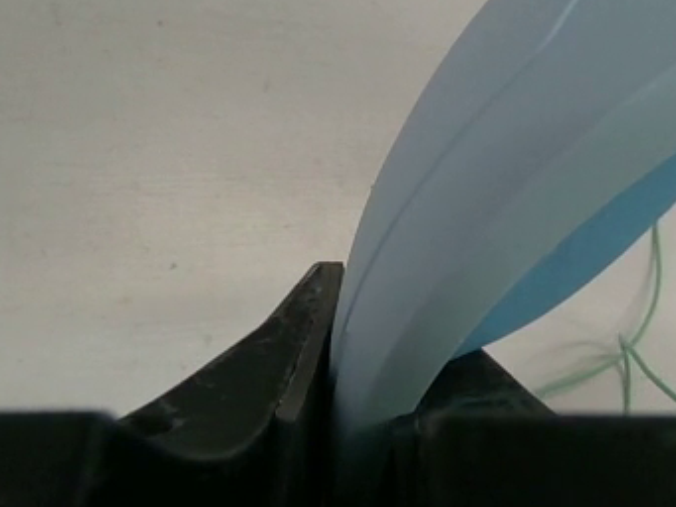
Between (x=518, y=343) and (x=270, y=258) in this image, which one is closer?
(x=270, y=258)

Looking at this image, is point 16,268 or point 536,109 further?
point 16,268

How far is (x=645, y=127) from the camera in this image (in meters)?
0.061

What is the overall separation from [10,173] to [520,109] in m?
0.394

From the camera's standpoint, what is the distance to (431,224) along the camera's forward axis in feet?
0.250

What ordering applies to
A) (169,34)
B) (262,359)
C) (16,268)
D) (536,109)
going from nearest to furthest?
(536,109) < (262,359) < (16,268) < (169,34)

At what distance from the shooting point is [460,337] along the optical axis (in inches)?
2.97

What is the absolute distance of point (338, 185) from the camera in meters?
0.473

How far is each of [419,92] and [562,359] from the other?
0.658ft

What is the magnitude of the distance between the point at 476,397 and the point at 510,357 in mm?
432

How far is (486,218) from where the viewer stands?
6.9 centimetres

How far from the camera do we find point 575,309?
0.520 meters

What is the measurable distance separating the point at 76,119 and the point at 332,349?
0.368m

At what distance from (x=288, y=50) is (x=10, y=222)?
183 mm

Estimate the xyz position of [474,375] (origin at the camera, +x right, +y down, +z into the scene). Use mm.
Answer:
(16, 14, 91)

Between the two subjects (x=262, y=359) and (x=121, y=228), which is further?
(x=121, y=228)

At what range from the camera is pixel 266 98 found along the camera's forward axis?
18.20 inches

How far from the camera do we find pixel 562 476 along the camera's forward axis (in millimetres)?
35

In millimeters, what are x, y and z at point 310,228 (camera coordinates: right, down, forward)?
(-16, -15, 465)

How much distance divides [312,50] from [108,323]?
0.198 m

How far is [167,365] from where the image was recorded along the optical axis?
1.426 feet

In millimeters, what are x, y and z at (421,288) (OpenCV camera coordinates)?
(8, 3, 75)

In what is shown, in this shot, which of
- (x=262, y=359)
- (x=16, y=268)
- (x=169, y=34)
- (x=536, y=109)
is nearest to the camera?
(x=536, y=109)
